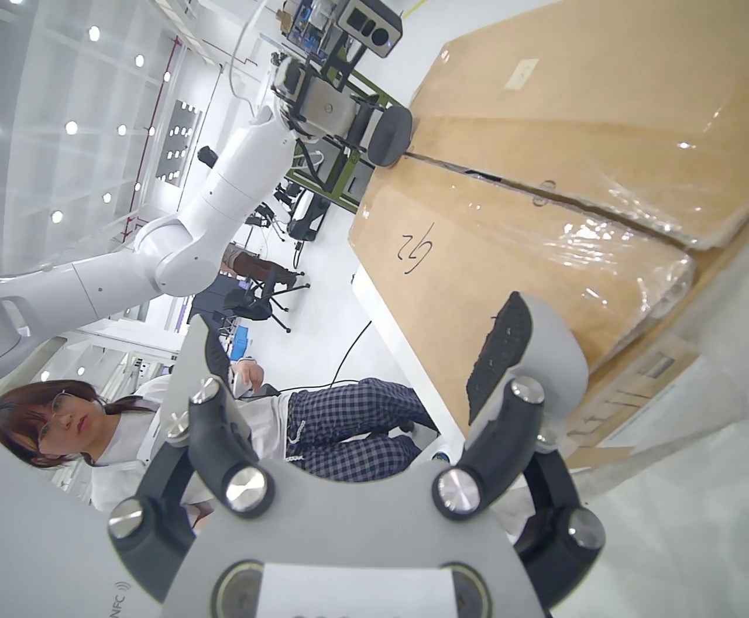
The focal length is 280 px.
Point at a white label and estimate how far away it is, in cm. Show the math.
Location: (524, 69)
Endpoints: (512, 89), (530, 59)
Apparent size = √((530 − 512)² + (89 − 59)²) = 35 px
Real size ≈ 2.1 cm
Depth = focal length × real size ÷ apparent size = 280 × 2.1 ÷ 35 = 16.8 cm
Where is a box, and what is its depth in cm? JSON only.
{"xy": [617, 106], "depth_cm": 11.0}
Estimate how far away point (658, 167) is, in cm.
9.1
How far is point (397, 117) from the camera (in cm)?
27.8
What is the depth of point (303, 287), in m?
3.115
